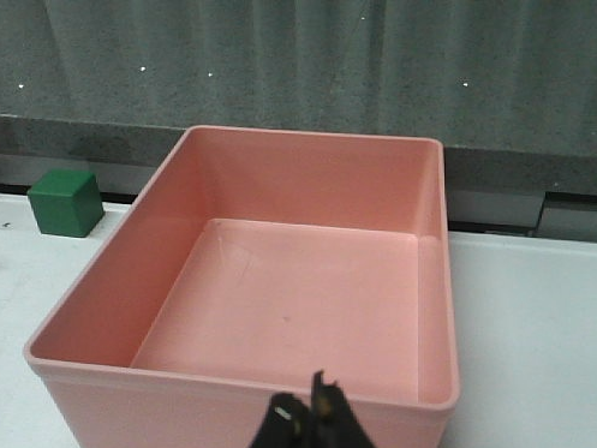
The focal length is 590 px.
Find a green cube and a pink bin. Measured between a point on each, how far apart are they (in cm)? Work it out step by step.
Green cube: pixel (65, 198), depth: about 57.2 cm
Pink bin: pixel (275, 257), depth: about 56.6 cm
Gap in the image plane: about 21.0 cm
Depth gap = 57.2 - 56.6 = 0.6 cm
Distance = sqrt(gap in the image plane^2 + depth gap^2) = sqrt(21.0^2 + 0.6^2) = 21.0 cm
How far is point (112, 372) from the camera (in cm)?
32.2
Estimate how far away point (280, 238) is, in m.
0.591
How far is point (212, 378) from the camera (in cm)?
31.5
